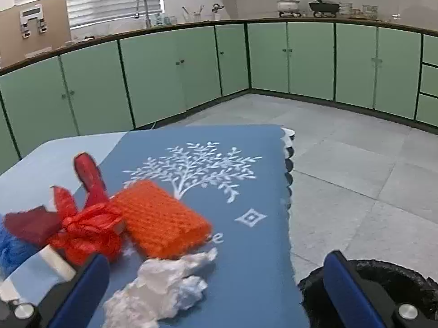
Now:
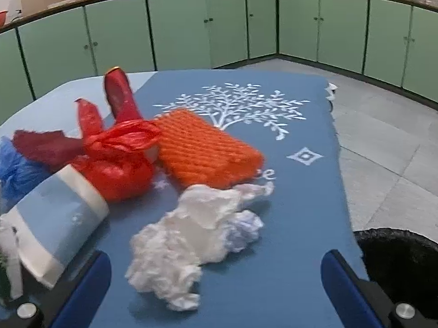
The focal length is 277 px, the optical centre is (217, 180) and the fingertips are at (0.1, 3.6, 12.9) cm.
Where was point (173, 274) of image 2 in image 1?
out of view
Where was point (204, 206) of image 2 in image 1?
[156, 276]
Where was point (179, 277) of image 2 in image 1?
out of view
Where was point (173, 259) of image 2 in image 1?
[134, 318]
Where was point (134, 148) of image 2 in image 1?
[101, 228]
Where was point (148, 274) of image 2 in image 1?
out of view
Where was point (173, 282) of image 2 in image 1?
out of view
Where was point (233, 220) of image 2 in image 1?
[180, 286]
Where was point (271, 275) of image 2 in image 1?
[214, 326]
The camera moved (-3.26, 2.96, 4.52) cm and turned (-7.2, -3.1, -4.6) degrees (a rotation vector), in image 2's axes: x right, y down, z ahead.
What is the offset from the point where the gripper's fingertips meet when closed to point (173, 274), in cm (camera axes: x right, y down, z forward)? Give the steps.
In image 1: out of view, so can't triangulate
Depth ≈ 13.8 cm
Right of the camera ≈ -2.3 cm
Down from the camera ≈ 4.9 cm
From the fingertips = (right, down, depth) - fingertips = (-2.3, 4.9, 13.8) - (0.1, 3.6, 12.9) = (-2.4, 1.3, 0.9) cm
Between the fingers? maybe
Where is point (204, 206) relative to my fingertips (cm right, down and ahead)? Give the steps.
In image 1: (156, 276)
Lens distortion: too large to triangulate
Depth ≈ 16.7 cm
Right of the camera = (x - centre x) · depth / focal length = (204 - 217) · 16.7 / 277 = -0.8 cm
Down from the camera = (y - centre y) · depth / focal length = (206 - 180) · 16.7 / 277 = 1.6 cm
From the fingertips = (right, down, depth) - fingertips = (-0.8, 1.6, 16.7) - (0.1, 3.6, 12.9) = (-0.9, -2.0, 3.8) cm
Between the fingers? no
